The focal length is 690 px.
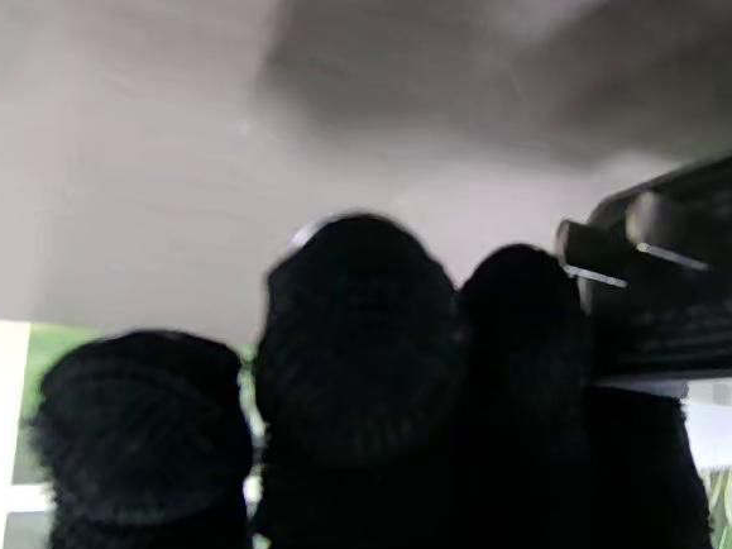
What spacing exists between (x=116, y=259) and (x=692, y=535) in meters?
0.169

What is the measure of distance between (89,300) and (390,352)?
24.4 cm

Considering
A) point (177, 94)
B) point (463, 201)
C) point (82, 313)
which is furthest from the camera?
point (82, 313)

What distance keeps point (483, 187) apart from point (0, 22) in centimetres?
8.0

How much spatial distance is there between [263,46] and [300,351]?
0.040m

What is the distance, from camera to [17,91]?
0.344 feet

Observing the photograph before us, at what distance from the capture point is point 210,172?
13.2 centimetres

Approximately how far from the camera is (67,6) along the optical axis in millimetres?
83

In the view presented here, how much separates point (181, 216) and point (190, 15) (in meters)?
0.084

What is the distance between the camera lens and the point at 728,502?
572 millimetres

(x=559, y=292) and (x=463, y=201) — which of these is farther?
(x=463, y=201)

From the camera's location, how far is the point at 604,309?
0.096 meters

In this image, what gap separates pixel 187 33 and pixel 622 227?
0.061 meters

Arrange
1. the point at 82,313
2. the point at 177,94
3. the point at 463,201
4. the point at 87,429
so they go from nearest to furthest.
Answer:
1. the point at 87,429
2. the point at 177,94
3. the point at 463,201
4. the point at 82,313

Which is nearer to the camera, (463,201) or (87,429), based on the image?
(87,429)

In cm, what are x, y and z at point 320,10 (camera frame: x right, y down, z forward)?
(-0.5, -2.9, 8.0)

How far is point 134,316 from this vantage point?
325mm

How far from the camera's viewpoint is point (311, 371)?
0.070 m

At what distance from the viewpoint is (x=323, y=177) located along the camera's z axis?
13.3 centimetres

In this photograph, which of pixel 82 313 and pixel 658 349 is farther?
pixel 82 313

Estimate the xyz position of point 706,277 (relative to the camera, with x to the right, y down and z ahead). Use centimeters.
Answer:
(4.2, 0.0, 8.2)

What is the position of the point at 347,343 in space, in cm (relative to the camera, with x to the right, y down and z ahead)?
(-0.2, 0.7, 6.9)

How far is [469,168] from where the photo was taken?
0.124m
